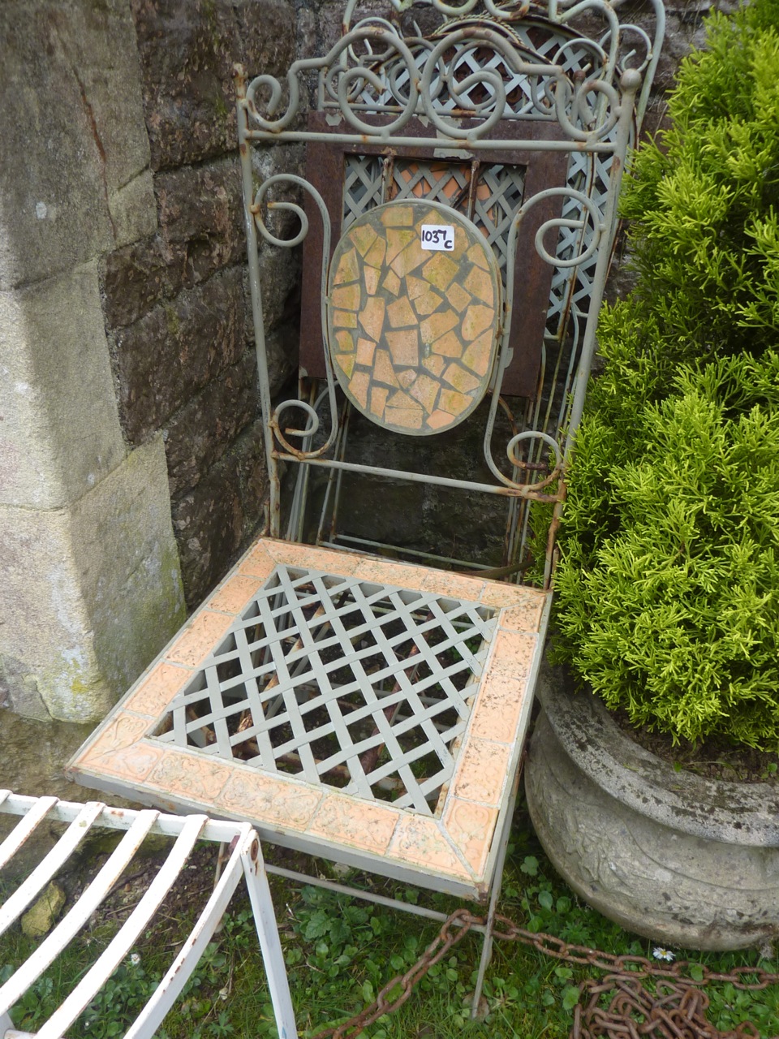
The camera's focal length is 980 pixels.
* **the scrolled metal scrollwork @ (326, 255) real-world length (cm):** 27
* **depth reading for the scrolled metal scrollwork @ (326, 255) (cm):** 96
